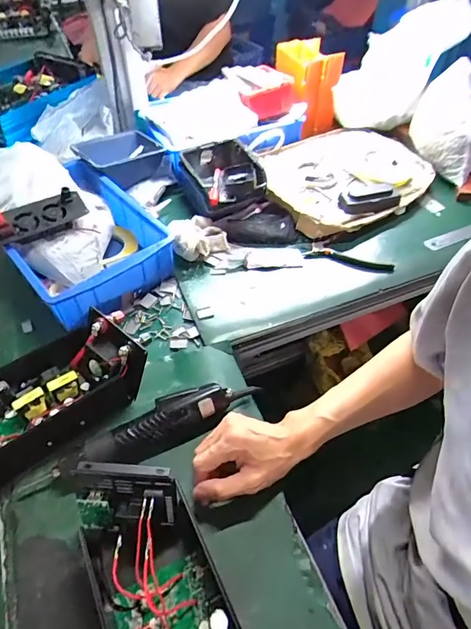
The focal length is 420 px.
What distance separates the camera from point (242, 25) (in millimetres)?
1791

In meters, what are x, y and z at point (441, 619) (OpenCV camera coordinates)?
(0.199, 0.294, 0.408)

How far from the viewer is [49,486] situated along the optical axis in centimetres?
46.8

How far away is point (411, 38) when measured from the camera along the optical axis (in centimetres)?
77.1

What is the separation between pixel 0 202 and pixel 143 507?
513 mm

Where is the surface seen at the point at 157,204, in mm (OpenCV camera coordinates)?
(-137, -194, 750)

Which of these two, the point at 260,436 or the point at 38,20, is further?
the point at 38,20

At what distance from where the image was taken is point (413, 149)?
788mm

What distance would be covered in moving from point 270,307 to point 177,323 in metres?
0.141

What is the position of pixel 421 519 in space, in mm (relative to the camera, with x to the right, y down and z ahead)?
(191, 210, 434)

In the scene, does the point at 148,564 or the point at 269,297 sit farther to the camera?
the point at 269,297

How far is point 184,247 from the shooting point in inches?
25.94

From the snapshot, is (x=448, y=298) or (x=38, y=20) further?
(x=38, y=20)

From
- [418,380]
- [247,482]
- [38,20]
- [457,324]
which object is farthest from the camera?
[38,20]

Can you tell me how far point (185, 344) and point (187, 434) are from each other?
14.2 centimetres

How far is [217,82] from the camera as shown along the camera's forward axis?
81.5 cm

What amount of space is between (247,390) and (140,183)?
457mm

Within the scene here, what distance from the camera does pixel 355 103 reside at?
862 millimetres

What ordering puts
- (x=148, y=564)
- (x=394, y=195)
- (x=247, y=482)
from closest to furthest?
(x=148, y=564)
(x=247, y=482)
(x=394, y=195)

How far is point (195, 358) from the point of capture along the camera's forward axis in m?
0.575

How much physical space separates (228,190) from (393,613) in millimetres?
613

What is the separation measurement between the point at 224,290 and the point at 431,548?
0.408 m

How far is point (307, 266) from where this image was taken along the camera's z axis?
67.9 centimetres
